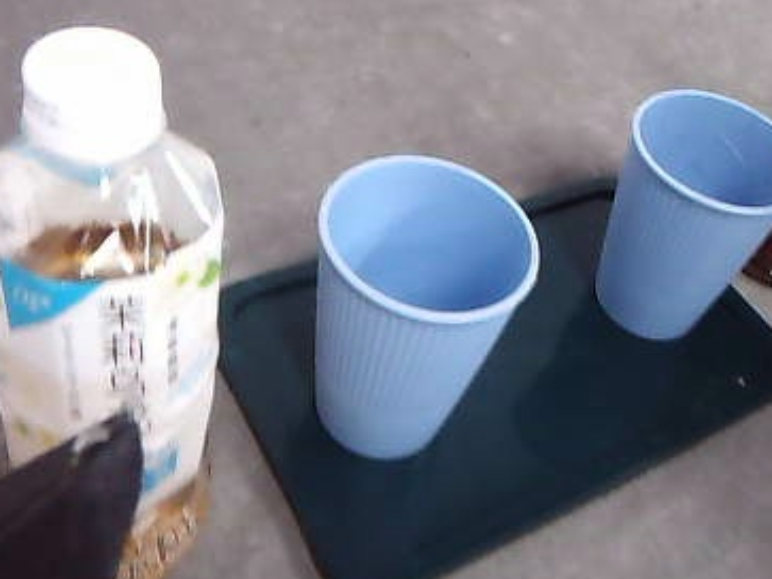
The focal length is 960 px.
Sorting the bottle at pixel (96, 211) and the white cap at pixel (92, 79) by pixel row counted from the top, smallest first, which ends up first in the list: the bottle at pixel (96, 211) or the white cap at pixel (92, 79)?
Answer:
the white cap
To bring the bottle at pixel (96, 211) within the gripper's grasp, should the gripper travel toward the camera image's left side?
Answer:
yes
